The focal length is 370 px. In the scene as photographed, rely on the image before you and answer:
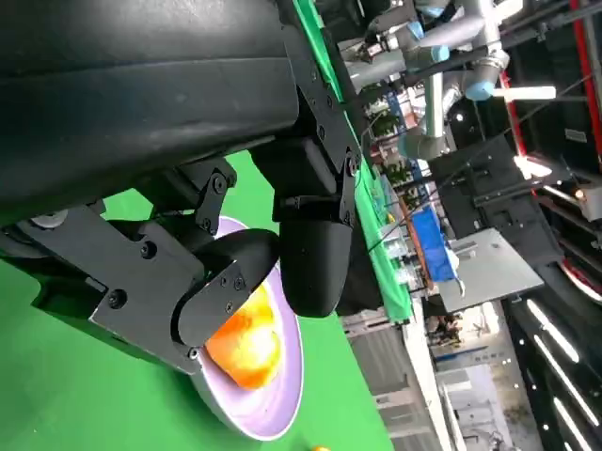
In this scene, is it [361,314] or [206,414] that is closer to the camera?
[206,414]

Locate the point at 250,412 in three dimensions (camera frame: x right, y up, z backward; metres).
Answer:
(-0.046, -0.155, -0.307)

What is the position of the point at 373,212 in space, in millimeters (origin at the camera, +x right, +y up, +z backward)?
(204, 43, -1122)

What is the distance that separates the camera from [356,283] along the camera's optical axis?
45.50 inches

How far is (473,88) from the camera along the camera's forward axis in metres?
1.673

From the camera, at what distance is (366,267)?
1.132m

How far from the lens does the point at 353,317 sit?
1246 millimetres

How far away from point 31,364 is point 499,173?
2472mm

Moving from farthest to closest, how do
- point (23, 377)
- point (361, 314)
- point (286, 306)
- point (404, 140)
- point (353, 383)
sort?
point (404, 140)
point (361, 314)
point (353, 383)
point (286, 306)
point (23, 377)

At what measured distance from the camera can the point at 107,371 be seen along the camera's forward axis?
0.208m

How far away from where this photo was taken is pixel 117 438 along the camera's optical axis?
201 mm

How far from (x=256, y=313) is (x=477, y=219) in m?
2.238

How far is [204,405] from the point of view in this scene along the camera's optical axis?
0.895 feet

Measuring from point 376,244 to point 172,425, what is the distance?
907 mm

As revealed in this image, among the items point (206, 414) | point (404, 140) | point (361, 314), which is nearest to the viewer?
point (206, 414)

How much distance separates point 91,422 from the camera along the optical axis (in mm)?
191

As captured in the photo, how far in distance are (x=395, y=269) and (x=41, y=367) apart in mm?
1077

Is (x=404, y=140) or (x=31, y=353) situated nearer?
(x=31, y=353)

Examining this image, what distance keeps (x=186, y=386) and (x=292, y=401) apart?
0.129 m

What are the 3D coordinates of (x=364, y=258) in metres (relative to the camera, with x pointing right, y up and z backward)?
(0.177, -0.097, -1.126)

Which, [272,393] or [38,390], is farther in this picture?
[272,393]

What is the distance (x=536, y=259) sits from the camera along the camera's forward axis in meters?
2.087

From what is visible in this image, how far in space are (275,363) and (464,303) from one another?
47.38 inches
